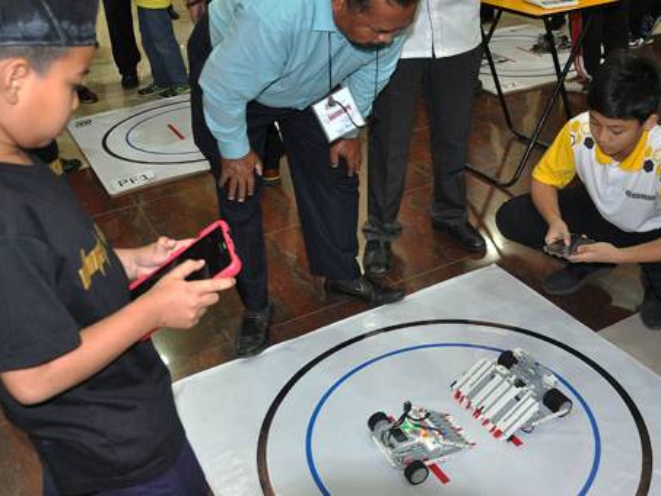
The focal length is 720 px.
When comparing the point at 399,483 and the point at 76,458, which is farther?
the point at 399,483

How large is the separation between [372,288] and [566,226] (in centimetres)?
67

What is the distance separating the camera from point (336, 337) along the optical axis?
7.32 ft

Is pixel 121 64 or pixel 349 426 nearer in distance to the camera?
pixel 349 426

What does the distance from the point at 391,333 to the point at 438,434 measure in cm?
49

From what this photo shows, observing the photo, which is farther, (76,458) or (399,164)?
(399,164)

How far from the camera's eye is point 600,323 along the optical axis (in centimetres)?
228

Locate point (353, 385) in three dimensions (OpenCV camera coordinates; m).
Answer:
(0.07, 0.39, 2.03)

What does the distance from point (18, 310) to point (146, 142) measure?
9.66ft

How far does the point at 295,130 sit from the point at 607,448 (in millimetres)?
1181

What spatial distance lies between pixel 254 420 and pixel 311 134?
80cm

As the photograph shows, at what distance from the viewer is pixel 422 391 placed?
6.53 ft

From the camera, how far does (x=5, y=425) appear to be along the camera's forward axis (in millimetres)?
2029

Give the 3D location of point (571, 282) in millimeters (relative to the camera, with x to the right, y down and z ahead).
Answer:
(821, 117, 2424)

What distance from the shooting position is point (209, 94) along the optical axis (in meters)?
1.73

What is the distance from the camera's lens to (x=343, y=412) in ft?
6.37

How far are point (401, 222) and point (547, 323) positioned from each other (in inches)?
33.6

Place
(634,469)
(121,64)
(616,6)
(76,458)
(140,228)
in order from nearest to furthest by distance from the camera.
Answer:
(76,458), (634,469), (140,228), (616,6), (121,64)

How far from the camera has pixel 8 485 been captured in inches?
72.8

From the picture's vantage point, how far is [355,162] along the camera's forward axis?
2.11m

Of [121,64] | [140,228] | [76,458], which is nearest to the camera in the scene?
[76,458]

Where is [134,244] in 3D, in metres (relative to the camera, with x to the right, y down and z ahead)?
(-0.76, -0.01, 2.85)

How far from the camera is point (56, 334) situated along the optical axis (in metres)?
0.90
